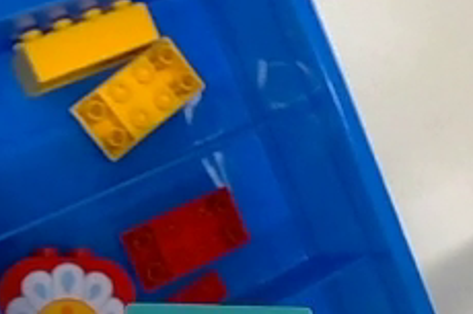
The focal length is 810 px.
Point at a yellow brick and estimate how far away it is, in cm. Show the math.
Pixel: (83, 48)
Edge pixels: (15, 71), (150, 17)
Span in the image = √((150 − 15)² + (71 − 17)²) = 145 px
Real span ≈ 6.9 cm
Distance = focal length × real span ÷ span in the image = 810 × 6.9 ÷ 145 = 38.5 cm
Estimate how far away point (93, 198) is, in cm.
40.1
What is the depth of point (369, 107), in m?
0.487
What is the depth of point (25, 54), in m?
0.363
